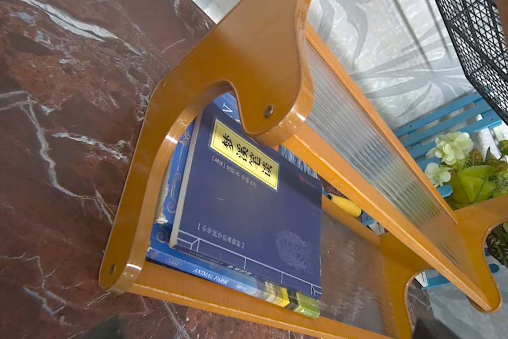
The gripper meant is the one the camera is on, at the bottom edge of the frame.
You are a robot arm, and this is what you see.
Question: The dark blue book near column 249, row 214 - right of the hand or not?
Answer: no

Question: The yellow label near column 228, row 142 - right of the hand or not?
Answer: no

Question: Tell me how far the end effector's fingertips are from the bookshelf near column 261, row 55.
Answer: The gap between the jaw tips and the bookshelf near column 261, row 55 is about 13.5 cm.

Question: How much farther forward along the gripper's pointing direction is the dark blue book near column 249, row 214 than the fingertips?
Answer: To be level with the dark blue book near column 249, row 214, the gripper must still advance 16.5 cm.

